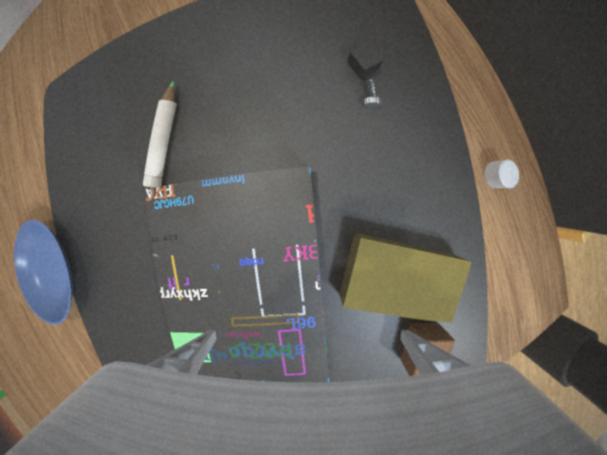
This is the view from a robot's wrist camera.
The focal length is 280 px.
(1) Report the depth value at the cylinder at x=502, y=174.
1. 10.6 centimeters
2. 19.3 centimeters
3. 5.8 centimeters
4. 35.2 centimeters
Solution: 2
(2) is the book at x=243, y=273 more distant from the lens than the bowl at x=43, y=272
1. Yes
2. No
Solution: 2
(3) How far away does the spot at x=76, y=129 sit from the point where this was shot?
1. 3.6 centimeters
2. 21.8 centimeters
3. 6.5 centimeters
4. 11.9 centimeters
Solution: 2
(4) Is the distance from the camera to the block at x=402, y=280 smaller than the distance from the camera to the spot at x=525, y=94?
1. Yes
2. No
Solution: 1
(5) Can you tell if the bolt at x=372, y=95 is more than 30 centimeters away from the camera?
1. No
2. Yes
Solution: 1
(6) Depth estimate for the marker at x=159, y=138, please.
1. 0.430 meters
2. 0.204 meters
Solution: 2
